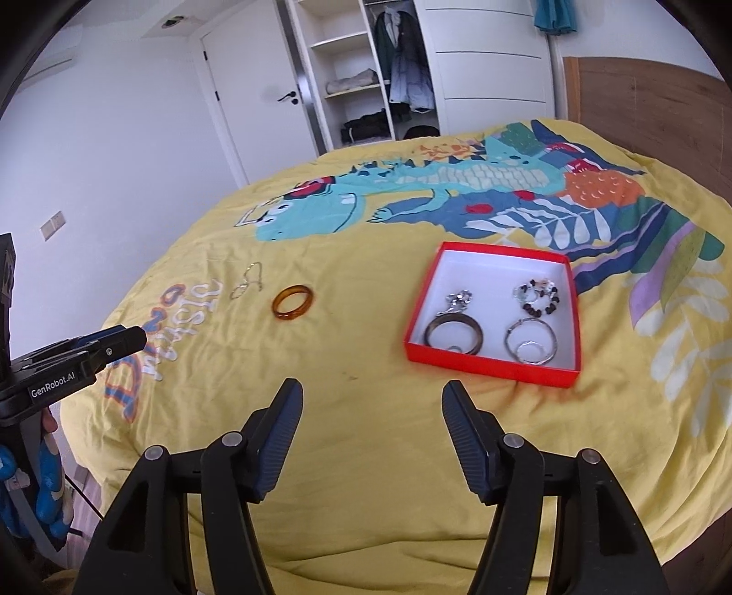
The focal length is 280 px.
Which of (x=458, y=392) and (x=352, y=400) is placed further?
(x=352, y=400)

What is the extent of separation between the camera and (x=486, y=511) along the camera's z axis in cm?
19.0

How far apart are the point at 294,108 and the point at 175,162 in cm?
100.4

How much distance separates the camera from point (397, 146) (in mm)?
1103

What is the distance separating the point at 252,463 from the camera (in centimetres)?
6.5

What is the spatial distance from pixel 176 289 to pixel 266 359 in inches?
17.63

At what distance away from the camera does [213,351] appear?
41.8 cm

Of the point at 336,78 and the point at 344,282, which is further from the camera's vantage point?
the point at 336,78

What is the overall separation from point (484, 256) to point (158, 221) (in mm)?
2069

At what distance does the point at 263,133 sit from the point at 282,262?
2.006 meters

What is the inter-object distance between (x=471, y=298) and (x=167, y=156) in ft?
7.546

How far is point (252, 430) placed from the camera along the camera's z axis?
0.077m

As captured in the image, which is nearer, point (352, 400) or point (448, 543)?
point (448, 543)

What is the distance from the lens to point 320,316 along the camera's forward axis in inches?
16.71

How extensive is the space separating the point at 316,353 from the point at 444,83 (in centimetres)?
158.8

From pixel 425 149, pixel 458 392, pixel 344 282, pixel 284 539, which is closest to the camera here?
pixel 458 392

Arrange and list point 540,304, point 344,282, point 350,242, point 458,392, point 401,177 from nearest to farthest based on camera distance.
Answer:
point 458,392, point 540,304, point 344,282, point 350,242, point 401,177

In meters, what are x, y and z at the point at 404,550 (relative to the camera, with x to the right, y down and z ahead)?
(0.028, 0.209, 0.182)

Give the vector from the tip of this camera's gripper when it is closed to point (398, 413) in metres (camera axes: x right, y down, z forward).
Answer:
(0.027, 0.071, 0.159)

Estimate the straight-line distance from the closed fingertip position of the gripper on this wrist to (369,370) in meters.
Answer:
0.209

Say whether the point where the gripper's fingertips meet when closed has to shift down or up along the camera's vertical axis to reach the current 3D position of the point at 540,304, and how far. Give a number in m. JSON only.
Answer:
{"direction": "up", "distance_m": 0.048}

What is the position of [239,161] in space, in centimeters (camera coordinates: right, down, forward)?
(-122.2, -139.0, 211.9)

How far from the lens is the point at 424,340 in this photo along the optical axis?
1.141ft

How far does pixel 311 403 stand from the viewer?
1.041ft

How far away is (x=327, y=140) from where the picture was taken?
1449 mm

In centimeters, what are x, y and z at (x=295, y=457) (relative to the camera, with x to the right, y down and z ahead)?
(-8.3, 15.6, 27.0)

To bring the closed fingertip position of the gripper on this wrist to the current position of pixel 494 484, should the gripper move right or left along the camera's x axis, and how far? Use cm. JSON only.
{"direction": "right", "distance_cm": 3.0}
